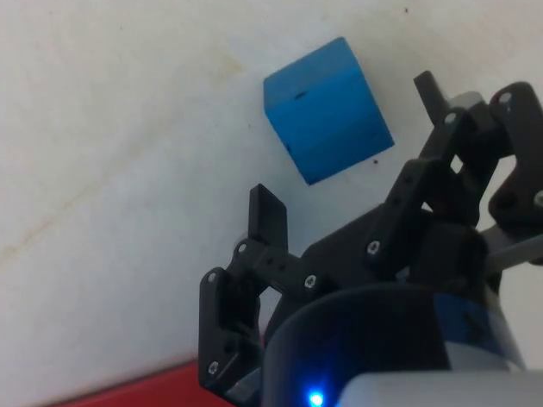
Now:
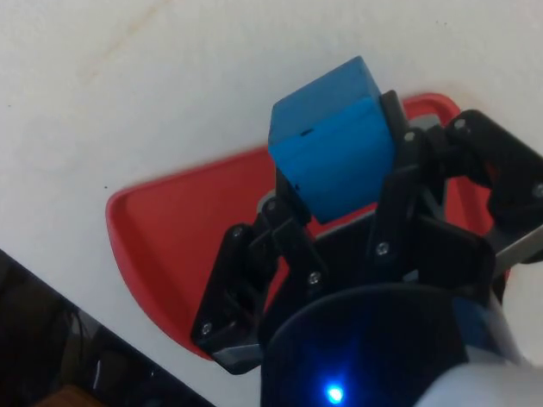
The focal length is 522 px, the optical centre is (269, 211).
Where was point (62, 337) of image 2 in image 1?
out of view
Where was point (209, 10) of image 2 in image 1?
[80, 246]
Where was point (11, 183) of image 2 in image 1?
out of view
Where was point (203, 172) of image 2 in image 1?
[99, 394]
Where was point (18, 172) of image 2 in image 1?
out of view
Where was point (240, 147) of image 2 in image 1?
[140, 367]
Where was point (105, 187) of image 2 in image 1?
out of view
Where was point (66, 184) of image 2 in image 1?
out of view
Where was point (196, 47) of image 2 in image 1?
[70, 281]
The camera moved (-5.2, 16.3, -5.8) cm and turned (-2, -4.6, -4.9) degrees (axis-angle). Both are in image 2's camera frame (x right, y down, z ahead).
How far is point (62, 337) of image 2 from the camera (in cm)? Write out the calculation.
Match in image 1: out of view, so can't triangulate
Depth ≈ 157.2 cm
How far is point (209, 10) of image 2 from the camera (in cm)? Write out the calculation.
Match in image 1: (80, 246)
Lens distortion: small
Corrected for the turn = (80, 246) rotated by (2, 4.6, 4.9) degrees = (125, 213)
Disparity in y = 213 - 10 = 203 px
Pixels from centre = 213 - 211 = 2 px
Depth = (focal length × move down - pixels from centre × move ahead) / disparity = (522 × 16.3 - 2 × (-5.8)) / 203 = (8508.6 - (-11.6)) / 203 = 8520.2 / 203 = 42.0 cm
